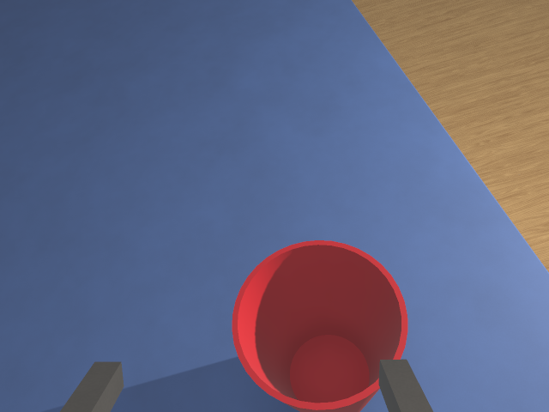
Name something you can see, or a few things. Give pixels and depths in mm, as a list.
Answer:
- cup [319, 325]: 317 mm

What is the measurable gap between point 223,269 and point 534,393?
0.244m

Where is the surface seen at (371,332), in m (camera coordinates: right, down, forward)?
(0.063, 0.081, 0.280)

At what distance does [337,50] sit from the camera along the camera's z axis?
0.532 metres

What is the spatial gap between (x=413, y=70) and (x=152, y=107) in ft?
4.531

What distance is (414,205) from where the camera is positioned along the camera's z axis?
0.386m

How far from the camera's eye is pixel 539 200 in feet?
4.122

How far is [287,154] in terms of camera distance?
0.445 m

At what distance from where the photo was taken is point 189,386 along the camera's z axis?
32.5 cm

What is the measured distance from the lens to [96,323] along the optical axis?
1.207 ft

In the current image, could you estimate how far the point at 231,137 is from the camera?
1.550ft

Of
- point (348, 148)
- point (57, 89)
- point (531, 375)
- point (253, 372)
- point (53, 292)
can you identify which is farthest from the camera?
point (57, 89)

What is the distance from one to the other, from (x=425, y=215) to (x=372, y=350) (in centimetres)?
14.2

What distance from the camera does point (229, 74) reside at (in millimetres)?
538

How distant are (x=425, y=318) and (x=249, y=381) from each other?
0.140m

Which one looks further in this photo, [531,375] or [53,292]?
[53,292]

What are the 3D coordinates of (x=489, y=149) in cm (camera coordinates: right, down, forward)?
(68.4, -17.9, 138.9)

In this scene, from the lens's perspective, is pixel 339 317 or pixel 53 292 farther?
pixel 53 292
